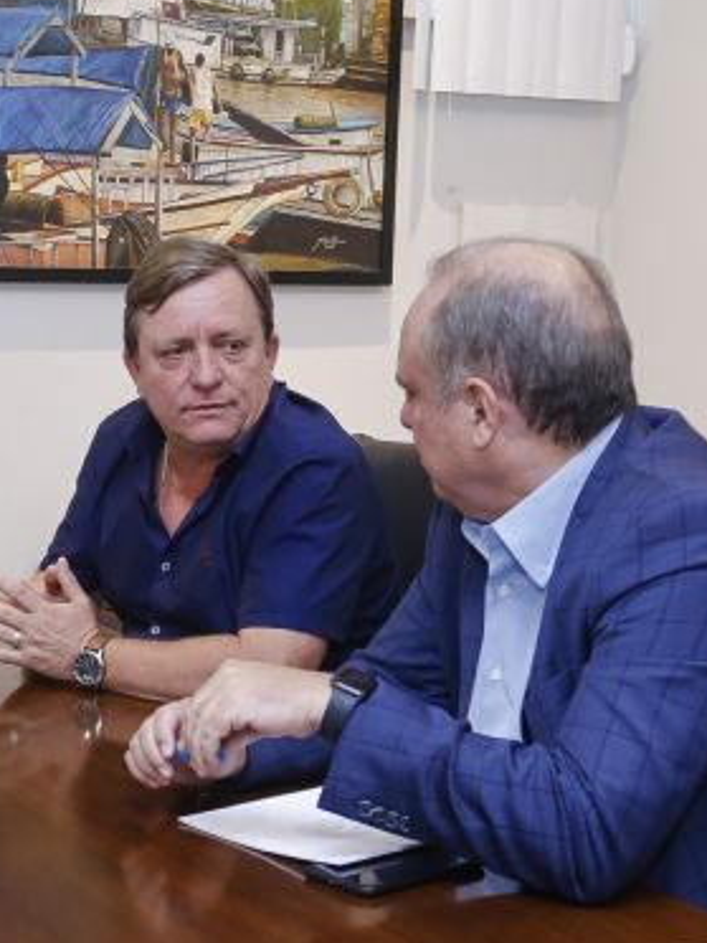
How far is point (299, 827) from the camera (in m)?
1.587
